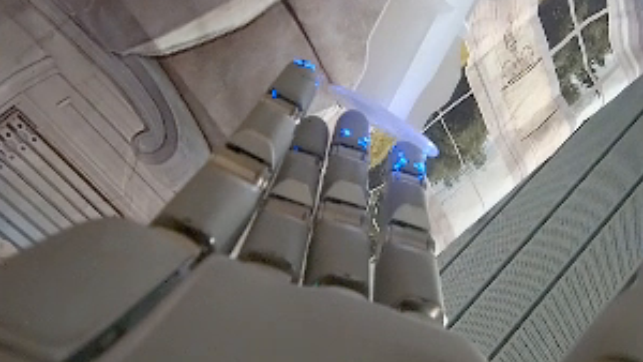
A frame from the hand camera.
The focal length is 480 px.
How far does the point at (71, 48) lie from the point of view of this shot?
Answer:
~21 inches
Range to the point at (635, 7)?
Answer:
~36 inches
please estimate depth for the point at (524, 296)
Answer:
~61 inches
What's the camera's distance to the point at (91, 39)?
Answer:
~21 inches
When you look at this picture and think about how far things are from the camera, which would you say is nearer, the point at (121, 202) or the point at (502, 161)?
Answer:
the point at (121, 202)
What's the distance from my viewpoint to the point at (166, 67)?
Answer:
~22 inches
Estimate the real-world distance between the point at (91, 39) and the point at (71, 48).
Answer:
~1 inch
